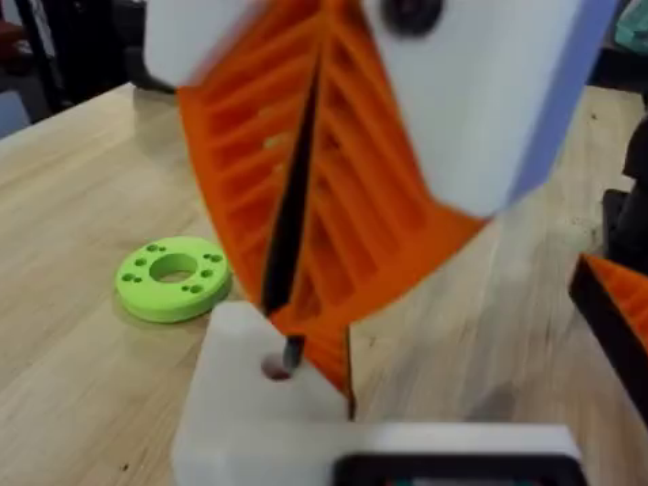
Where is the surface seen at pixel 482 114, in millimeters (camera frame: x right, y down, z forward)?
(27, -22, 83)

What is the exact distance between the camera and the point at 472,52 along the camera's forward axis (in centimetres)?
8.2

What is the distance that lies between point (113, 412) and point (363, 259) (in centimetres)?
27.3

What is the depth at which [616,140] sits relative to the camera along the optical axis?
2.223 feet

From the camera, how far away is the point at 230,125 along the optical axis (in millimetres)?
132

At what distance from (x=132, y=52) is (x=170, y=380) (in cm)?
57.1

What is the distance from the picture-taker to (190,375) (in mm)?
348

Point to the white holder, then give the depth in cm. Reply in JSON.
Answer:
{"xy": [232, 405], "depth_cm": 10.1}

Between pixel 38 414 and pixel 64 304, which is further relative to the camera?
pixel 64 304

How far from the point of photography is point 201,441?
0.110 meters

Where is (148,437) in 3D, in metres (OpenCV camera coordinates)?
(-0.108, 0.121, 0.310)

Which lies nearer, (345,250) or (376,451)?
(376,451)

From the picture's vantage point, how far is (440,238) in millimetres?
101

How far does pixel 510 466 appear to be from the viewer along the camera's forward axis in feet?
0.268

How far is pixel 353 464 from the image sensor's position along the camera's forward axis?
0.094m

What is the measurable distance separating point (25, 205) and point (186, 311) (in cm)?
25.3

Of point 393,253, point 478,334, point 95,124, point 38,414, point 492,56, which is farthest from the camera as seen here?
point 95,124

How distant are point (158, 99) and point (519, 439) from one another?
29.72 inches
